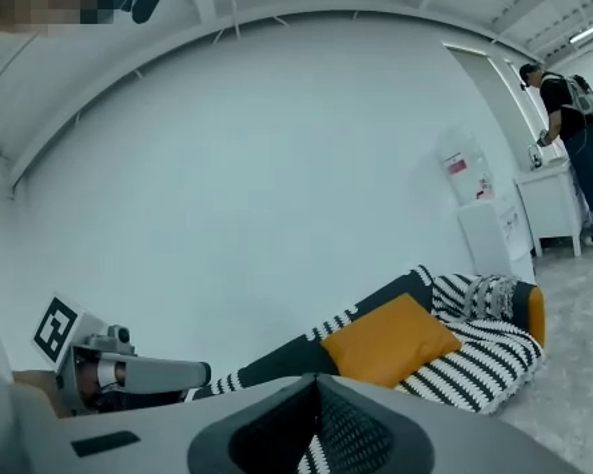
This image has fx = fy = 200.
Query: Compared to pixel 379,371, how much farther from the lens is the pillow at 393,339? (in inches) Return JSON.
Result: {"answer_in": 3.8}
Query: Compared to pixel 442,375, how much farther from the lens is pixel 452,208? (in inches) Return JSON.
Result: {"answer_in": 25.1}
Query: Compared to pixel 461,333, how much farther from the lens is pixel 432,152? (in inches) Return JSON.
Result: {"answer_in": 21.4}
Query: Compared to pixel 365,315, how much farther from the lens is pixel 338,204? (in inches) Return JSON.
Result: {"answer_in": 7.3}
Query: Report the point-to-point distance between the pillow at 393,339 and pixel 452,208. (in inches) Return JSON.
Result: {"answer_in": 40.3}
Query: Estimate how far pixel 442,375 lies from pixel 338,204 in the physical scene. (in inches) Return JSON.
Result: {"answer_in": 38.0}
